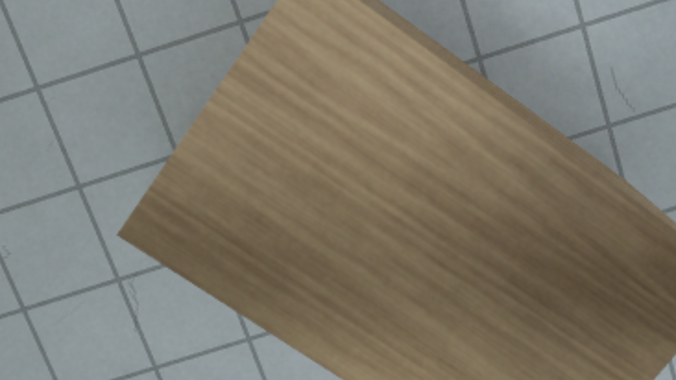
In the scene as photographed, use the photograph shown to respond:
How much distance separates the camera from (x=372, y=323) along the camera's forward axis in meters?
0.138

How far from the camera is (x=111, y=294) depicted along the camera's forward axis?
0.672 feet

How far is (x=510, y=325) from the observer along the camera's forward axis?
13.7 centimetres

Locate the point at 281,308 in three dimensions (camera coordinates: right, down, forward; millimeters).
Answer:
(-9, 19, 137)

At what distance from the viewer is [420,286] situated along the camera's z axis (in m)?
0.136

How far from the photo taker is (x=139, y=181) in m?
0.197

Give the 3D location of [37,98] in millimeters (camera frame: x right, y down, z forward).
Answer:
(-67, -21, 193)

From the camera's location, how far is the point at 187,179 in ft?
0.433

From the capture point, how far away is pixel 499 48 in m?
0.187

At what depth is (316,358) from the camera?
14.0 centimetres
